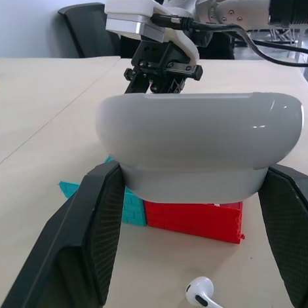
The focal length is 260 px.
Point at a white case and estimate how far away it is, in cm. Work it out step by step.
Position in the image: (200, 147)
Edges: (105, 149), (293, 147)
Apparent span = sqrt((293 - 105)**2 + (149 - 147)**2) = 188 px
Real span ~ 5.6 cm
Depth = focal length * real span / apparent span = 260 * 5.6 / 188 = 7.7 cm
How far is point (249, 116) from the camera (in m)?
0.072
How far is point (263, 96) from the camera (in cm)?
7.5
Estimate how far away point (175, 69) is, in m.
0.254
